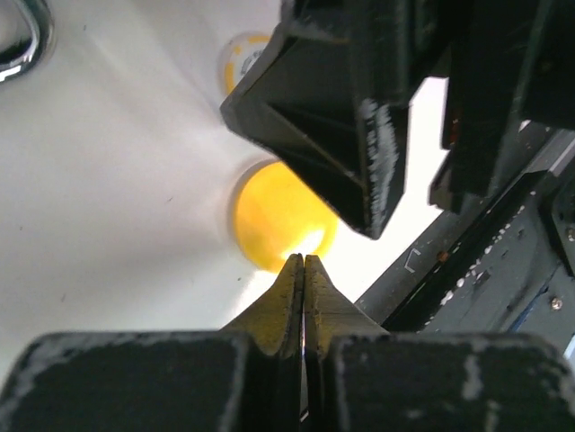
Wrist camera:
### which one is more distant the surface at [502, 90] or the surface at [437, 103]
the surface at [437, 103]

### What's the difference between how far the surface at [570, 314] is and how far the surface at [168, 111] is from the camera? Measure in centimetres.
13.0 cm

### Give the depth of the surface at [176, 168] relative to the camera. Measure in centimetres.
15.2 cm

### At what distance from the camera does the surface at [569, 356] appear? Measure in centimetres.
28.6 cm

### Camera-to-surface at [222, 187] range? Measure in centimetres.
16.0 cm

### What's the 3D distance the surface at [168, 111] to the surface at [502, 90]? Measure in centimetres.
11.9 cm

